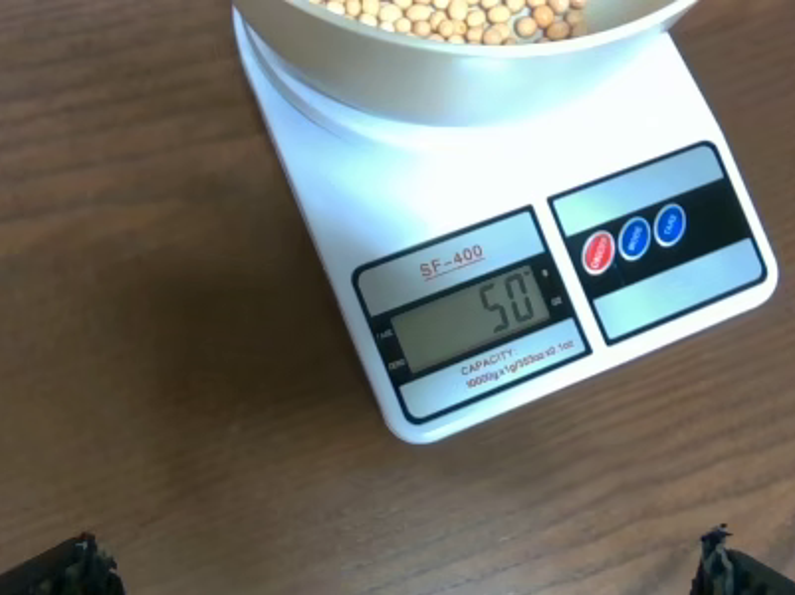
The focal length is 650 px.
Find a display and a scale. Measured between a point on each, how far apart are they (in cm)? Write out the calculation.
Display: at (494, 308), depth ~ 21.7 cm
Scale: at (544, 244), depth ~ 22.1 cm
Gap in the image plane ~ 2.8 cm
Depth gap = 22.1 - 21.7 = 0.4 cm
Total distance = sqrt(gap in the image plane**2 + depth gap**2) = sqrt(2.8**2 + 0.4**2) = 2.8 cm
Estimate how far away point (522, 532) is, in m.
0.220
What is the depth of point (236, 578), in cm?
21.1
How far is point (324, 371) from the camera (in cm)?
22.6
